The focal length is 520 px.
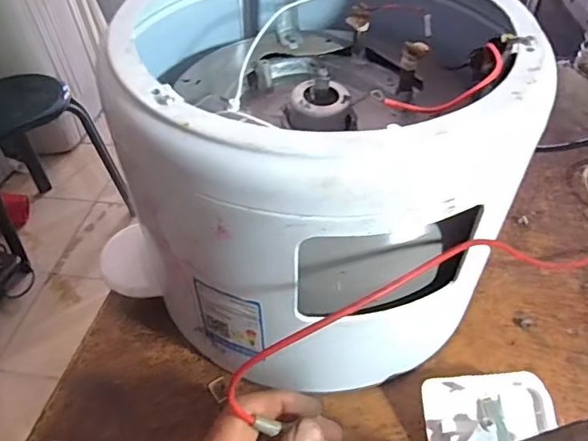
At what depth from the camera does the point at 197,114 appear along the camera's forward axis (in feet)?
0.77

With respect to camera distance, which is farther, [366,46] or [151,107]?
[366,46]

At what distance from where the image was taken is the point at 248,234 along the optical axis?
0.25m

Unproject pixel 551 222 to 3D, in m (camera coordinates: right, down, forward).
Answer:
(0.232, 0.002, 0.471)

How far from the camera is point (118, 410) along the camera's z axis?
0.35m

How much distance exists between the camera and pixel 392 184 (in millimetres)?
227

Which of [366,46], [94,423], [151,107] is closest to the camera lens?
[151,107]

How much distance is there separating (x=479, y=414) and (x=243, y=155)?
0.766ft

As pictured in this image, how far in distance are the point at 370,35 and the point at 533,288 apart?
0.777 feet

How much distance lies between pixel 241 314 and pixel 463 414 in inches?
6.21

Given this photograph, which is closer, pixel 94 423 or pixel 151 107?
pixel 151 107

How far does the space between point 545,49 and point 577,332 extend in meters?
0.23

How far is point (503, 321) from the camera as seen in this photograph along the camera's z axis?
15.66 inches

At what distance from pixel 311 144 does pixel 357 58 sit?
7.80 inches

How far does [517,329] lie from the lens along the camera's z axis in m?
0.39

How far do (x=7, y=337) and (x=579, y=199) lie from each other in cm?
129.4

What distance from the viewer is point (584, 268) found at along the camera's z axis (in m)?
0.43

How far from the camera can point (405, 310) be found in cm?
37.3

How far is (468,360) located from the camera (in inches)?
14.82

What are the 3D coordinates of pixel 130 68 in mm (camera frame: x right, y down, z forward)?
(-82, -77, 261)

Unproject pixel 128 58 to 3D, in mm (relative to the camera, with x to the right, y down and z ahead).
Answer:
(-85, -83, 267)

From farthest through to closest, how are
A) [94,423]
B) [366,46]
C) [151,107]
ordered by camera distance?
1. [366,46]
2. [94,423]
3. [151,107]
